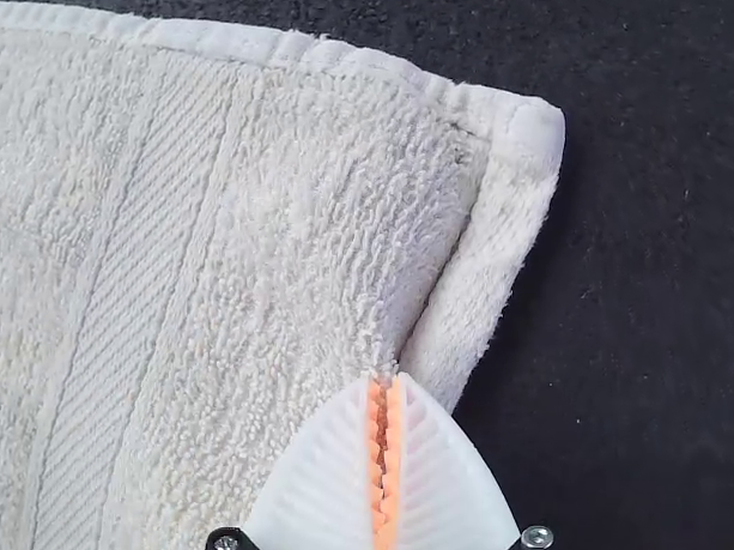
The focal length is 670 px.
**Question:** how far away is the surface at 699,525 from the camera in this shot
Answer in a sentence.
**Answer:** The estimated depth of the surface at 699,525 from the camera is 11.0 cm.

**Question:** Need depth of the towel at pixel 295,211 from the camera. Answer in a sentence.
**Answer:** The camera sees the towel at pixel 295,211 at a depth of 12.9 cm.

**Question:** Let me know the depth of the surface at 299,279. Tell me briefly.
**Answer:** The surface at 299,279 is at a depth of 12.8 cm.

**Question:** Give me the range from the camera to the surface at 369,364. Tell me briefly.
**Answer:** The surface at 369,364 is at a depth of 12.4 cm.

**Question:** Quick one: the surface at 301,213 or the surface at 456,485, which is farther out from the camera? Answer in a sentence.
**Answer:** Seen from the camera, of the surface at 456,485 and the surface at 301,213 the further one is the surface at 301,213.

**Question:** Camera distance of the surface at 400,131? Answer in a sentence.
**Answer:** Looking through the camera, the surface at 400,131 is about 12.7 cm away.

